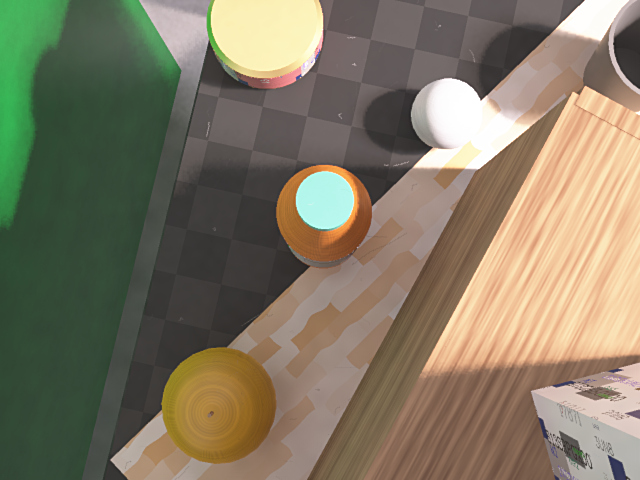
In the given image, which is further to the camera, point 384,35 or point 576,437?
point 384,35

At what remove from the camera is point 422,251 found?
0.538 m

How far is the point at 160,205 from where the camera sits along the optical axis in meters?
1.271

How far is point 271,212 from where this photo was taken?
0.541 metres

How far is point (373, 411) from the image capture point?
39.5 centimetres

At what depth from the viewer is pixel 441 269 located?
436 mm

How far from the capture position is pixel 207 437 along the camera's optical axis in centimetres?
45.8

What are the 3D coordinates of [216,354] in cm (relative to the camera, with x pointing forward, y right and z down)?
(48.0, -6.9, 7.7)

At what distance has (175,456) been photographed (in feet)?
1.725

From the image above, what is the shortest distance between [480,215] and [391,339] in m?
0.125

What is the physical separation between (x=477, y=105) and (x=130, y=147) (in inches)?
28.14

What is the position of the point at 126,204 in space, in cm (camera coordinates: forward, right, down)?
(113.8, -30.8, -5.6)

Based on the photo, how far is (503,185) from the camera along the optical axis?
381mm

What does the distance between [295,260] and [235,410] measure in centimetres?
12.8

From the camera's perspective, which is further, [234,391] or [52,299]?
[52,299]

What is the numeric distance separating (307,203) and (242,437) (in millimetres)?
180

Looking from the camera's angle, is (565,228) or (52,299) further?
(52,299)
